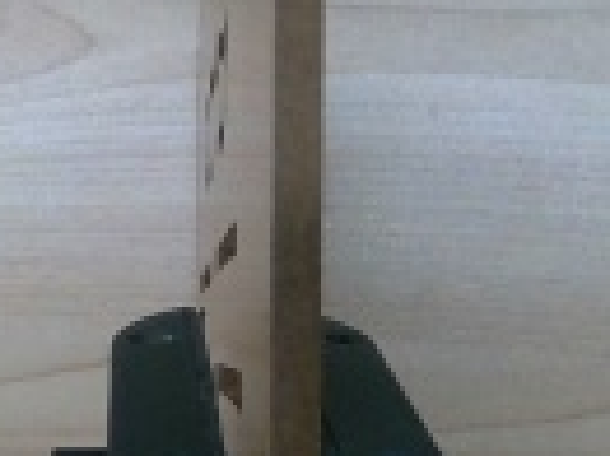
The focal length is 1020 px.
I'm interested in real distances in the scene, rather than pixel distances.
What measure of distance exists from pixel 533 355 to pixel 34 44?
122mm

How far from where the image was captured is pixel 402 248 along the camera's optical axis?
0.209 metres

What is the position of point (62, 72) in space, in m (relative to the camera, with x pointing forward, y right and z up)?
(0.216, -0.052, 0.033)

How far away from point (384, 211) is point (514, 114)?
0.103 feet

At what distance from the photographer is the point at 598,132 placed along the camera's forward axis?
8.29 inches

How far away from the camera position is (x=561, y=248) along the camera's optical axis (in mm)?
208

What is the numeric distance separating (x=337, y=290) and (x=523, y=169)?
4.3 cm

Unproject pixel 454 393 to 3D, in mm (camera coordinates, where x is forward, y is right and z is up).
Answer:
(206, 29, -33)

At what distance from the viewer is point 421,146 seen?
0.211 metres

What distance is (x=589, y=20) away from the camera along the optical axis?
0.213 meters

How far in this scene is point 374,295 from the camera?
0.209 m

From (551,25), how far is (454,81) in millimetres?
21

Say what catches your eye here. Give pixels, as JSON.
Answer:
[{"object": "thin board", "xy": [281, 6]}]

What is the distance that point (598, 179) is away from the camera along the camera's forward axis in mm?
210

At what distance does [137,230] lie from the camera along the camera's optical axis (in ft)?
0.695
